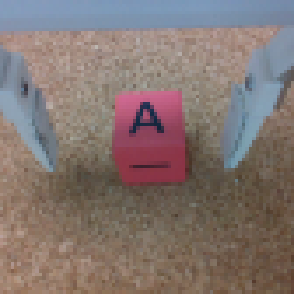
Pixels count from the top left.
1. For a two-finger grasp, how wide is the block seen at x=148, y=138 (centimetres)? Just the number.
3.2
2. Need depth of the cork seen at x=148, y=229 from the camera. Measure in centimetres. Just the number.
18.0
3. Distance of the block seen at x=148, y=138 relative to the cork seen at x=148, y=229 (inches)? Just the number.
1.8
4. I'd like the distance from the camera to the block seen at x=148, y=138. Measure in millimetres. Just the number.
165
